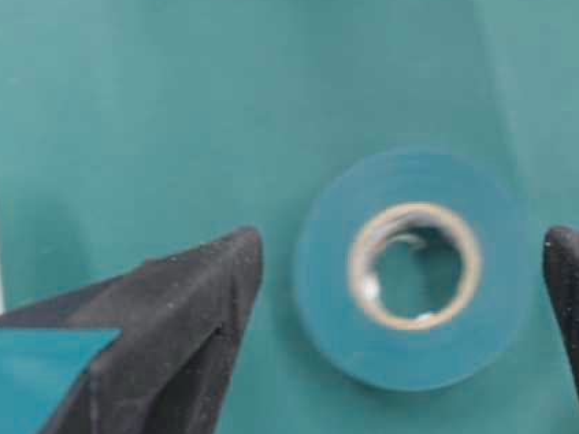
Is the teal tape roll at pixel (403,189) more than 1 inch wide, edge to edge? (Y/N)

Y

